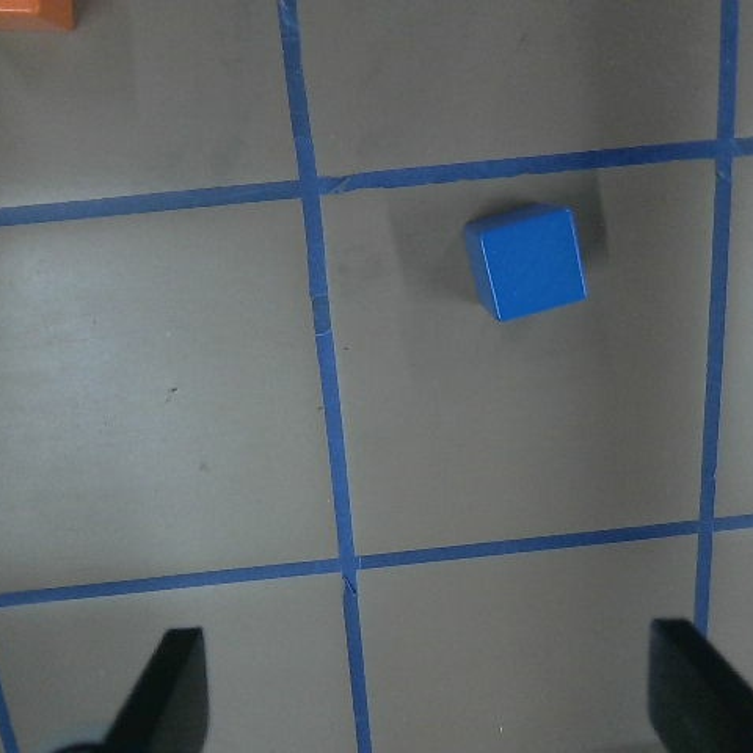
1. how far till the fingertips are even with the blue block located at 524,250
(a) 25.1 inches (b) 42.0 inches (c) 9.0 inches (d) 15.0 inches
(c) 9.0 inches
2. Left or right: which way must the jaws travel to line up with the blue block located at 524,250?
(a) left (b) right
(b) right
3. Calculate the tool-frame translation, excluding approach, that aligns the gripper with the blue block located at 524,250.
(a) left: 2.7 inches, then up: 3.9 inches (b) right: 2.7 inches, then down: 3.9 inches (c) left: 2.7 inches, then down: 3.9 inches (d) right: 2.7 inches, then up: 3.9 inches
(d) right: 2.7 inches, then up: 3.9 inches
